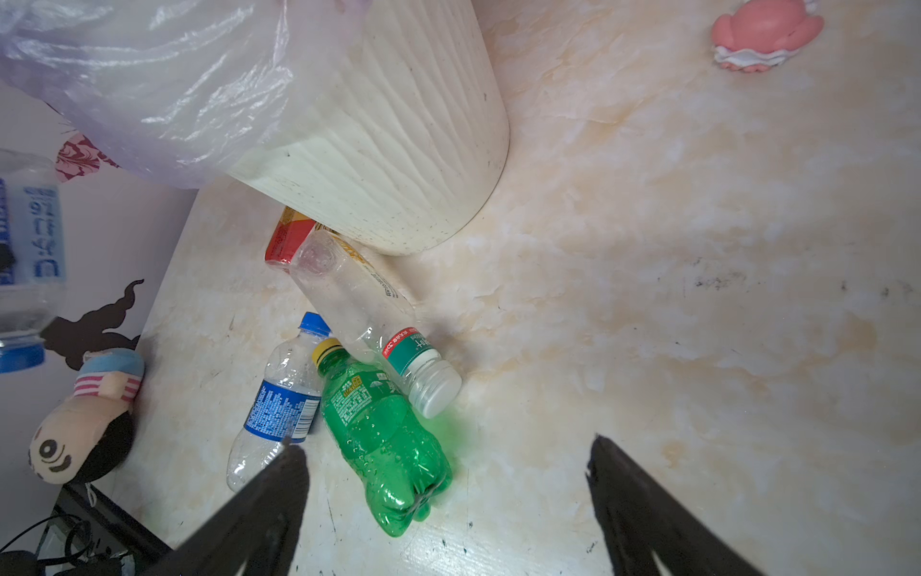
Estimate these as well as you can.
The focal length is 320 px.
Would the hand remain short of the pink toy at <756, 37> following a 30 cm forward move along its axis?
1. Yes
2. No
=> 2
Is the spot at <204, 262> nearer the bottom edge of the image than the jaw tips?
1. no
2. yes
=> 1
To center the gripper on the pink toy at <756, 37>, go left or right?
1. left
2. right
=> 2
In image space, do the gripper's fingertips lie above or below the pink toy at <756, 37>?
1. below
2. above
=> 1
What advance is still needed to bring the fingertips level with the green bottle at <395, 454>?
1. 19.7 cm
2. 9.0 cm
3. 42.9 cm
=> 2
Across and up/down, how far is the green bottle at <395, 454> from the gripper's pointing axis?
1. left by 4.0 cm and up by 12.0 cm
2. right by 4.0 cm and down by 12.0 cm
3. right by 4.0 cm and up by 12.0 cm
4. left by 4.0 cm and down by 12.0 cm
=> 4
